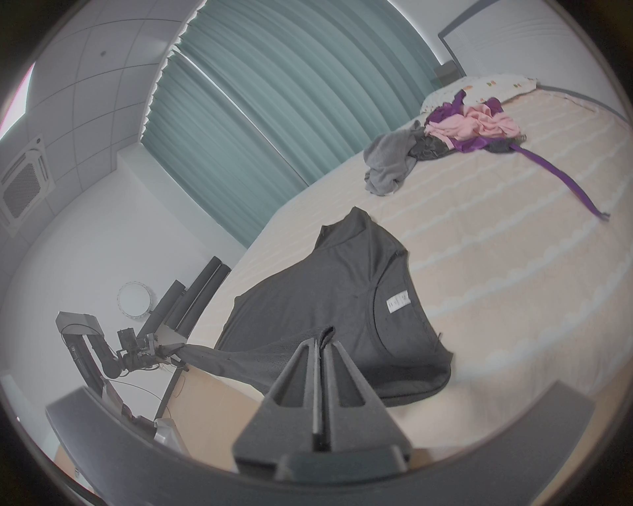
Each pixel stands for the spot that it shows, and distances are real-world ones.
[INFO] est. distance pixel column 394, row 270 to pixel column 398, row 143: 398 mm.
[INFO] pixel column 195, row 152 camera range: 1731 mm.
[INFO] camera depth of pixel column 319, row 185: 1142 mm.
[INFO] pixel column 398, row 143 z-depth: 413 mm.
